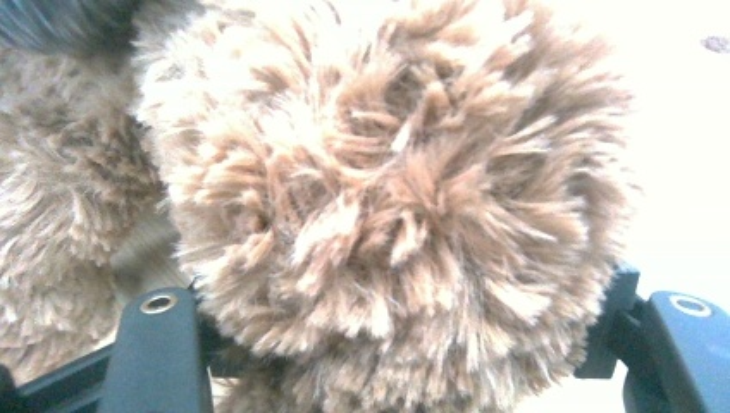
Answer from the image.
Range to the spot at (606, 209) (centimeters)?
Around 6.7cm.

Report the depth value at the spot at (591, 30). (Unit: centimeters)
Around 6.6cm.

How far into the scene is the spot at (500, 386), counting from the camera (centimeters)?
Around 6.7cm.

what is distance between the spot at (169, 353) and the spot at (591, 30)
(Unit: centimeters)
Around 9.1cm.

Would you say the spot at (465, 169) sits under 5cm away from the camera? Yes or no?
No.

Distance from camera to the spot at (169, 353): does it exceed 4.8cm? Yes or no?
Yes.

